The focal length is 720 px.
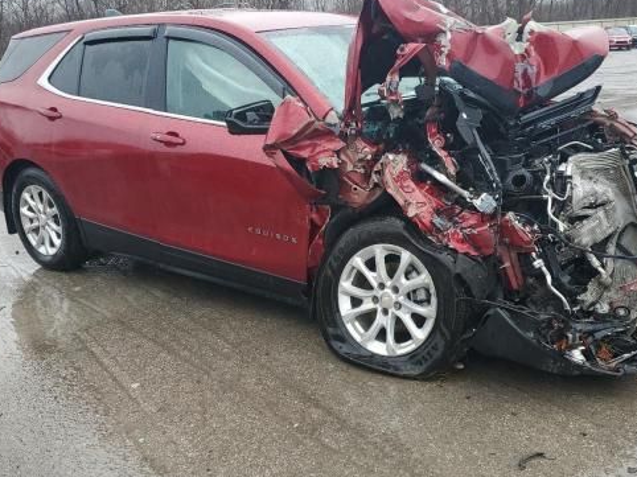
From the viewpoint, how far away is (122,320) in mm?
4493

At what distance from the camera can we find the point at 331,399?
337cm

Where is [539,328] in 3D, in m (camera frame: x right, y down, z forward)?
(0.98, 0.40, 3.17)

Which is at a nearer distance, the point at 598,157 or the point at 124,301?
the point at 598,157

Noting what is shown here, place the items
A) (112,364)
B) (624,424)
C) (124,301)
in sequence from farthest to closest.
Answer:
(124,301) > (112,364) > (624,424)

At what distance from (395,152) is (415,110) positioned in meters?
0.27

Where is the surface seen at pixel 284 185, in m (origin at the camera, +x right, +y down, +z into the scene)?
(-0.17, -0.27, 3.66)

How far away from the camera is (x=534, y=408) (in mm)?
3198

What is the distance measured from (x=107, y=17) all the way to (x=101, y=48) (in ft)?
1.20

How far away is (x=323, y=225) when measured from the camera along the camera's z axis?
3.68 meters

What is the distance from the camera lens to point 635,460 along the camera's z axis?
2.79 meters

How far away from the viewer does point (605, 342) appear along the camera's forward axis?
3212 millimetres

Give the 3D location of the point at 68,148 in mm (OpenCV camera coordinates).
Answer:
(-1689, -608, 4862)

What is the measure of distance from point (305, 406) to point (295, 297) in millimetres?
760

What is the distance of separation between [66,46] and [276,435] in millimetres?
3369

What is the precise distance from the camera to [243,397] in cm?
347

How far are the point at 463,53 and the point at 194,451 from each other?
2135 mm

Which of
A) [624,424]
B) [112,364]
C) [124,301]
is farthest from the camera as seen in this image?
[124,301]

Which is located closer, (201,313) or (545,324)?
(545,324)

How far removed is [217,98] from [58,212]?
1823 mm

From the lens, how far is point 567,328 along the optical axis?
3126 millimetres

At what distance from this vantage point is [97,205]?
481 centimetres

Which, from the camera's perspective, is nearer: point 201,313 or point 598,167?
point 598,167
